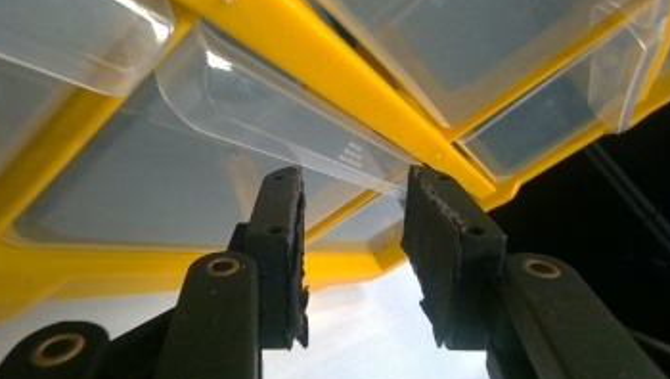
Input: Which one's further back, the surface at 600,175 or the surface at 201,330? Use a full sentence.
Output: Measured from the camera, the farther of the surface at 600,175 and the surface at 201,330 is the surface at 600,175.
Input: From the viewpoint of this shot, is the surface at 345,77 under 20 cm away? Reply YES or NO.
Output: YES
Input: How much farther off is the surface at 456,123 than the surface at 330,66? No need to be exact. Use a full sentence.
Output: The surface at 456,123 is more remote from the camera than the surface at 330,66 by 7 cm.
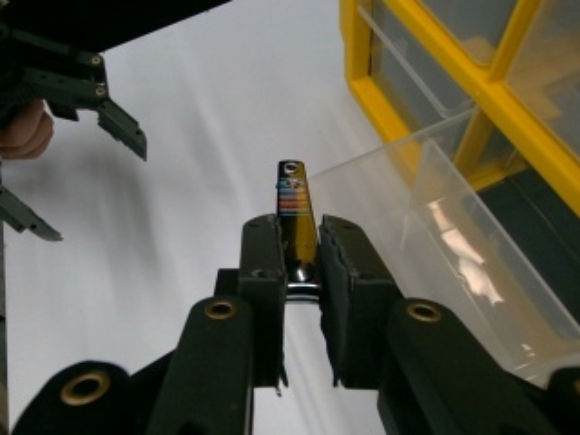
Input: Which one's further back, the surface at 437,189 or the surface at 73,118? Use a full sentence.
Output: Measured from the camera, the farther of the surface at 437,189 and the surface at 73,118 is the surface at 73,118.
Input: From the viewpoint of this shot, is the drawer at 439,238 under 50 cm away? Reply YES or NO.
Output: YES
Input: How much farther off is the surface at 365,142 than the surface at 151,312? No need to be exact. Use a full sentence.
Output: The surface at 365,142 is more remote from the camera than the surface at 151,312 by 6 cm.
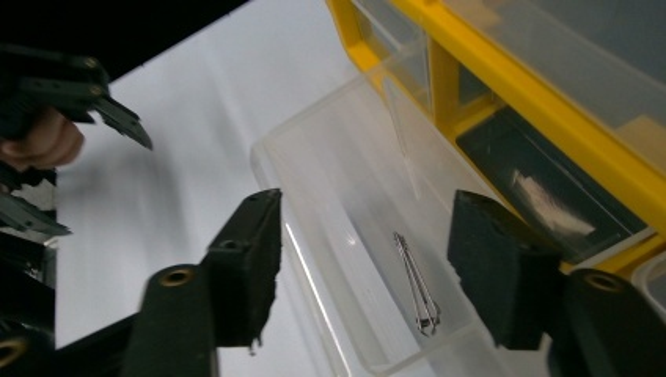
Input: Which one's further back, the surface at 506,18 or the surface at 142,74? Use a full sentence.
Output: Measured from the camera, the farther of the surface at 506,18 and the surface at 142,74 is the surface at 142,74.
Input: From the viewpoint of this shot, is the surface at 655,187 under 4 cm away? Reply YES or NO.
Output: NO
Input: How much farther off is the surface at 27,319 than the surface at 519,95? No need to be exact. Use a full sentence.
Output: The surface at 27,319 is more remote from the camera than the surface at 519,95 by 30 cm.
